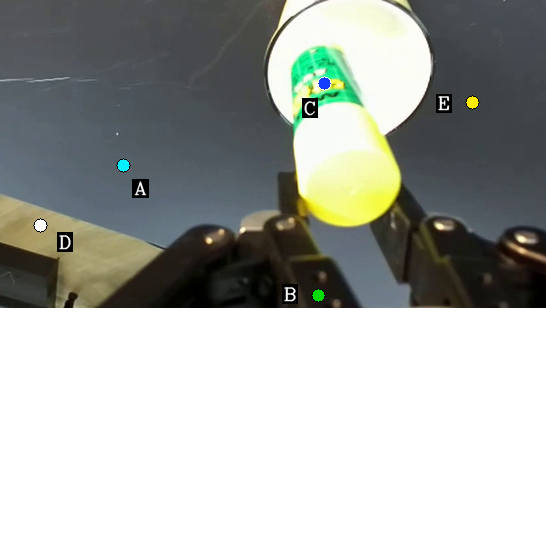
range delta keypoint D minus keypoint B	155.2 cm.
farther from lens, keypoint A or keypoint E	Keypoint A.
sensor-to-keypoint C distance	17.9 cm.
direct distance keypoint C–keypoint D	170.6 cm.
